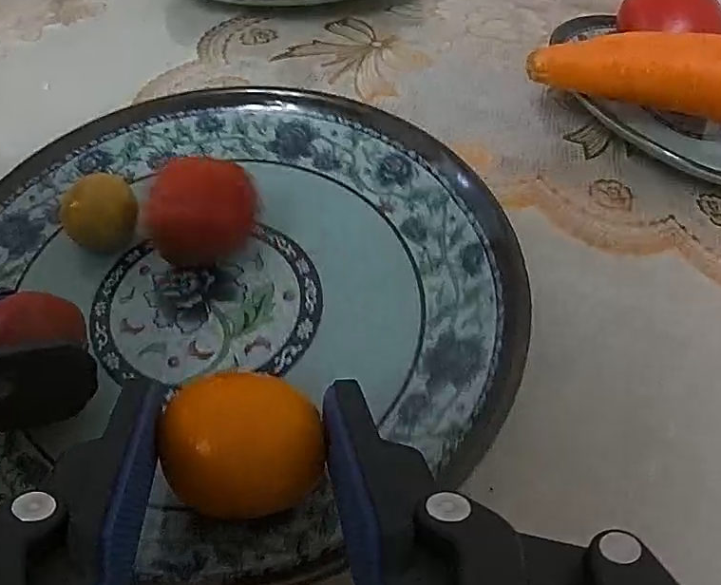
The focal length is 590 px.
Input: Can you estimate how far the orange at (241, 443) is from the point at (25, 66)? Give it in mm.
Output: 271
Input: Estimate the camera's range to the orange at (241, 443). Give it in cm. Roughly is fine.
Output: 11
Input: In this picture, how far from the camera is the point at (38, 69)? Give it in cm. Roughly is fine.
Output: 26
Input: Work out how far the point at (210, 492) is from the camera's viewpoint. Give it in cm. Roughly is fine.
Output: 11
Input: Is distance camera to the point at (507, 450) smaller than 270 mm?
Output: Yes
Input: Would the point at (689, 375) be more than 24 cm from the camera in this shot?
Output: No
